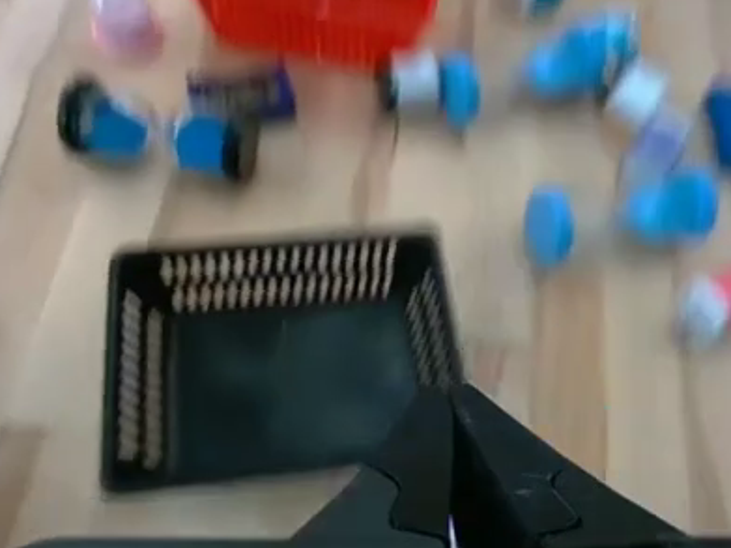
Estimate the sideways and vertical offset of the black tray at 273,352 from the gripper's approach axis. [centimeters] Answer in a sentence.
The alignment correction needed for the black tray at 273,352 in the gripper frame is 7 centimeters to the left and 8 centimeters down.
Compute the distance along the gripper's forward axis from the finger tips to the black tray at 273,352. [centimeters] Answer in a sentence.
Counting only the direction the gripper points, the black tray at 273,352 is ahead of the jaw tips by 20 centimeters.
